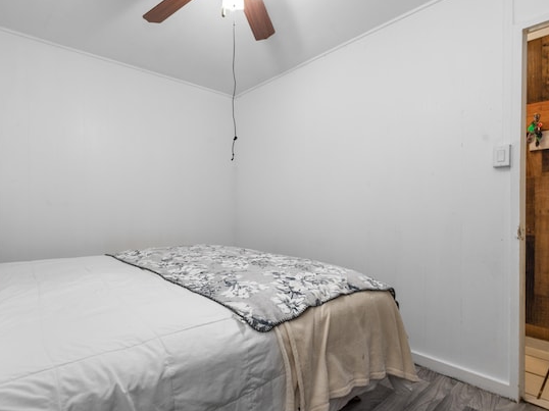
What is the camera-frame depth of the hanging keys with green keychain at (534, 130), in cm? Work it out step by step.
Opposite edges: (537, 113), (536, 146)
Actual size parallel to the image plane ≈ 25.8 cm
Size in pixels = √((537 - 536)² + (146 - 113)²) = 33 px
Focal length ≈ 310 px
Distance from the camera = focal length · actual size / size in pixels = 310 · 25.8 / 33 = 242.4 cm
